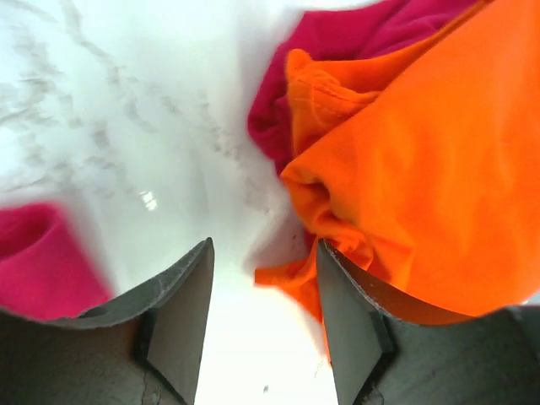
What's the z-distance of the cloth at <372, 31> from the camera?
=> 178 mm
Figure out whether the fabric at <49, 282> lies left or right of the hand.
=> left
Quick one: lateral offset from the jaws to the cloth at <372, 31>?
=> 59 mm right
